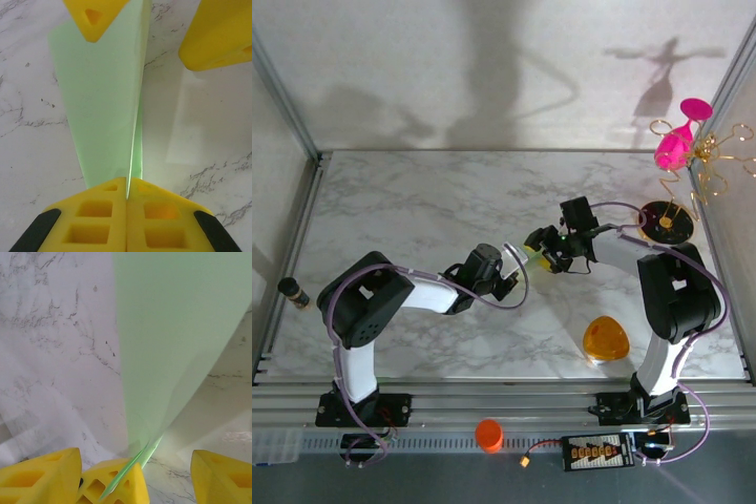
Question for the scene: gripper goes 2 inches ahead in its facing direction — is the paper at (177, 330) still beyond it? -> no
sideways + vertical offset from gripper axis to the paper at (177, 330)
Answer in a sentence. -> Shift it 0.8 inches to the right and 2.0 inches up.
